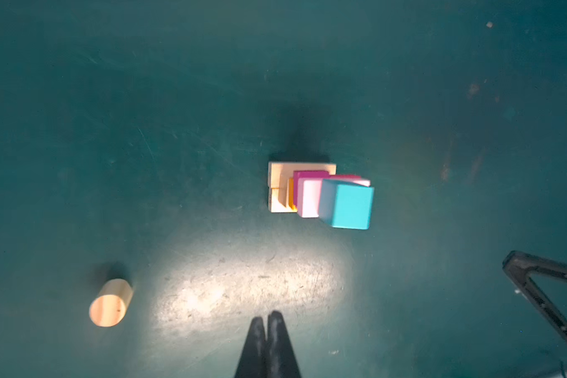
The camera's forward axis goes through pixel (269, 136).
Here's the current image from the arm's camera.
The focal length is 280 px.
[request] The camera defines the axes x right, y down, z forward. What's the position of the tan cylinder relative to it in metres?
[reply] (-0.140, 0.117, 0.254)
